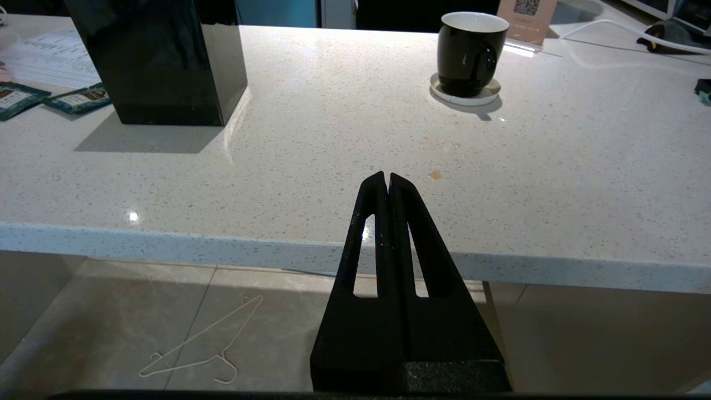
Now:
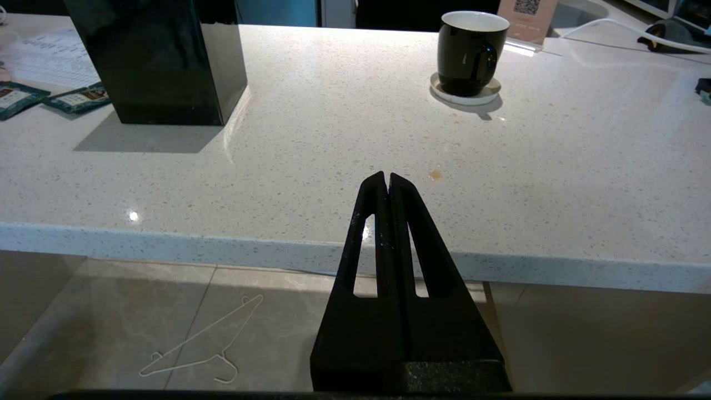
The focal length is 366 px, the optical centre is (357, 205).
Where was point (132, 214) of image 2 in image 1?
[132, 214]
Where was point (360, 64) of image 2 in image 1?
[360, 64]
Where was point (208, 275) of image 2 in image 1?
[208, 276]
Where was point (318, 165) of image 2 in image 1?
[318, 165]
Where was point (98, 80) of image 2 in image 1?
[98, 80]
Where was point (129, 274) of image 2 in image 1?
[129, 274]
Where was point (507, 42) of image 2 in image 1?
[507, 43]
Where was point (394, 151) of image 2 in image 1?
[394, 151]
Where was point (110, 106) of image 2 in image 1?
[110, 107]
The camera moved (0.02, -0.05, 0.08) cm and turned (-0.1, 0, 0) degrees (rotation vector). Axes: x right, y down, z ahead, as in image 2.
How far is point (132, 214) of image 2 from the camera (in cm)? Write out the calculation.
Match in image 1: (132, 214)
Lens distortion: small
Corrected for the turn = (132, 214) rotated by (0.1, 0, 0) degrees = (132, 213)
Shift in y = 213 − 214 = -1 px, too small to triangulate
Depth by eye ≈ 34.5 cm
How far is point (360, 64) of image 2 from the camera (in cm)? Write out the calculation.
Match in image 1: (360, 64)
Lens distortion: small
Corrected for the turn = (360, 64) rotated by (0.1, 0, 0) degrees = (360, 63)
Shift in y = 63 − 64 = -1 px, too small to triangulate
Depth by eye ≈ 63.1 cm
